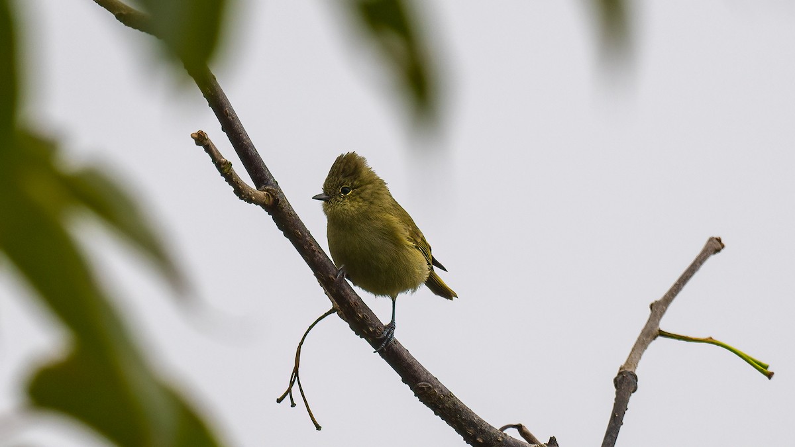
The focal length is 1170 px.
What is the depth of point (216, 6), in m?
0.362
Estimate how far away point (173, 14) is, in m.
0.358
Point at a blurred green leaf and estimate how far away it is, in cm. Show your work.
Position in the image: (90, 200)
Edge pixels: (18, 139), (183, 281)
Span in the image = √((183 - 18)² + (281 - 139)²) = 218 px
True span ≈ 7.2 cm
Depth = focal length × true span / span in the image = 1170 × 7.2 / 218 = 38.6 cm
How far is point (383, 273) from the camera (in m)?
0.981
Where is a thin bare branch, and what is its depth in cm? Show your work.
Position in the image: (644, 339)
Edge pixels: (601, 446), (713, 237)
Span in the image = √((713 - 601)² + (446 - 237)²) = 237 px
True span ≈ 13.8 cm
Depth = focal length × true span / span in the image = 1170 × 13.8 / 237 = 68.1 cm
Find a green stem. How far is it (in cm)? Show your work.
Position in the image: (724, 346)
Edge pixels: (660, 329), (772, 372)
Span in the image = √((772 - 660)² + (372 - 329)²) = 120 px
True span ≈ 6.8 cm
Depth = focal length × true span / span in the image = 1170 × 6.8 / 120 = 66.3 cm
